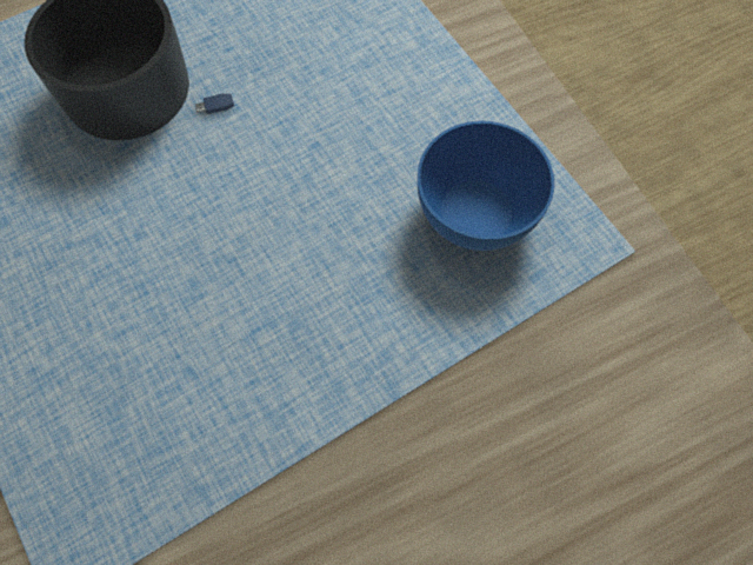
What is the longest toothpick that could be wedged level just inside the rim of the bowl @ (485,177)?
9 cm
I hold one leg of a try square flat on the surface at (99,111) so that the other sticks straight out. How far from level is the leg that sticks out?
2 deg
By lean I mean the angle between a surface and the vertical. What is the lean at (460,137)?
7 deg
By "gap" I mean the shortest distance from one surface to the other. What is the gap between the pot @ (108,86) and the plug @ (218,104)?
1 cm
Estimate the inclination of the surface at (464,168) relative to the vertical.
37 deg
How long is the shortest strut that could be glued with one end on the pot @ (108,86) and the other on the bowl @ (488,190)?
19 cm
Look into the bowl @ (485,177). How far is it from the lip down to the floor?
5 cm
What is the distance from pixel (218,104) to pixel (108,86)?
9 cm
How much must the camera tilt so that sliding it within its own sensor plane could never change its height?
23 deg
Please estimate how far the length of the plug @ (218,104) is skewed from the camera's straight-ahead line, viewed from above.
73 deg
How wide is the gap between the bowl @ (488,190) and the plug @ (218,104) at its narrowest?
16 cm
